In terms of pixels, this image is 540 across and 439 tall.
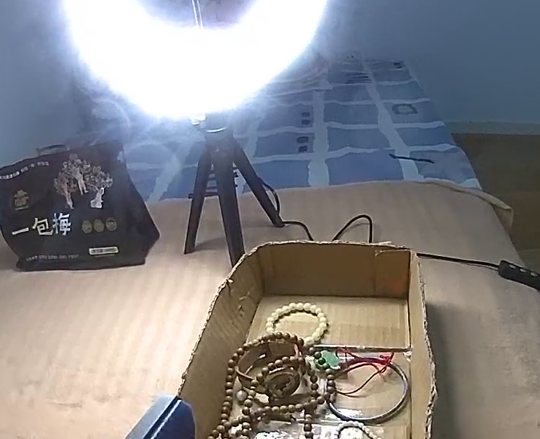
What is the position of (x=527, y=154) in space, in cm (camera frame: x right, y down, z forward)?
(94.6, -26.3, 153.3)

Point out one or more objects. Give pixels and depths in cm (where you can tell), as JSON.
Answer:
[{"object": "tan blanket", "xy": [23, 366], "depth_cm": 45.8}, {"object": "shallow cardboard box", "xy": [419, 313], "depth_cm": 36.6}, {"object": "pale bead bracelet", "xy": [297, 320]}, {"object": "thin dark metal bangle", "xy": [370, 396]}]

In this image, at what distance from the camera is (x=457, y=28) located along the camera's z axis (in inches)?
61.22

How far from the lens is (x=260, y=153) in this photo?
2.967 feet

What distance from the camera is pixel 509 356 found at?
1.206 feet

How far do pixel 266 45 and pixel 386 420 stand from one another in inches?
14.00

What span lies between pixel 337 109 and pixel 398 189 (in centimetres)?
47.3

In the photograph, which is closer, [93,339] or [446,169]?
[93,339]

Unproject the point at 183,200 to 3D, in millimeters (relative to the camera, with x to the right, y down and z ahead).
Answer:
(-139, -31, 734)

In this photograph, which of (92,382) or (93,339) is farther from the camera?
(93,339)

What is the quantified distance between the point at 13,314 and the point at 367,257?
0.461 metres

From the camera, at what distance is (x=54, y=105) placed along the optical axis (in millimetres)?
1190

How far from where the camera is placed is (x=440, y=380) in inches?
14.26

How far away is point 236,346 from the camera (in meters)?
0.416

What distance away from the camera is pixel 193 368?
0.346 metres

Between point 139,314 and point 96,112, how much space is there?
97.1 cm

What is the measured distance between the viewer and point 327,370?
1.240ft

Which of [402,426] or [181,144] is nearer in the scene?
[402,426]
